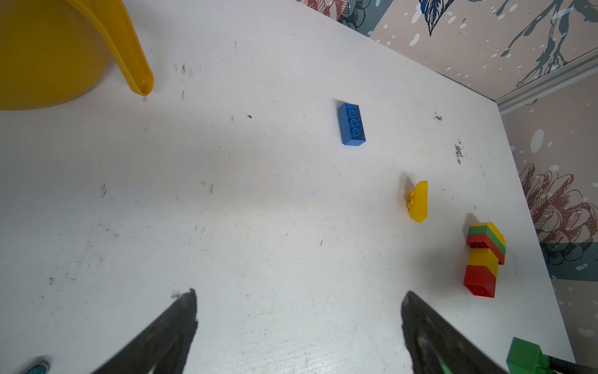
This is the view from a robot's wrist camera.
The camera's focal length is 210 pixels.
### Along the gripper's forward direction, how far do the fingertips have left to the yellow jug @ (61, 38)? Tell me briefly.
I'd say 12.7 cm.

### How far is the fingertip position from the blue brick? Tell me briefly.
Roughly 31.0 cm.

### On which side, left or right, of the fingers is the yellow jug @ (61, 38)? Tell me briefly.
The yellow jug @ (61, 38)? left.

